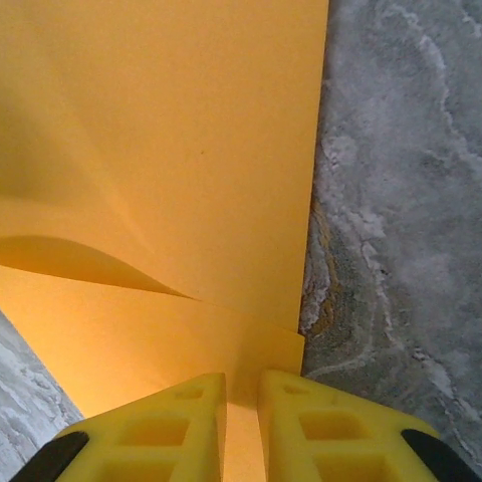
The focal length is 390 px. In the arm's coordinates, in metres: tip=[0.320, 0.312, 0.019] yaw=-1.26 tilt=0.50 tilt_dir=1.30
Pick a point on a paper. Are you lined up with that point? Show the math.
Paper: at (141, 166)
Spot straight below the gripper: (248, 386)
Gap right in the picture ~ -0.026 m
Gap up in the picture ~ 0.053 m
Picture right, in the arm's axes = (cos(yaw), sin(yaw)) = (cos(-1.26), sin(-1.26)) = (0.306, -0.952)
Picture up, in the arm's axes = (-sin(yaw), cos(yaw)) = (0.952, 0.306)
Move = gap right * picture right + gap up * picture up = -0.026 * (0.306, -0.952) + 0.053 * (0.952, 0.306) = (0.042, 0.041) m
Target = tip + move = (0.320, 0.312) + (0.042, 0.041) = (0.362, 0.353) m
Length of the move = sqrt(0.042**2 + 0.041**2) = 0.059 m
Lined up (within 0.02 m)? 0.059 >= 0.02, so no
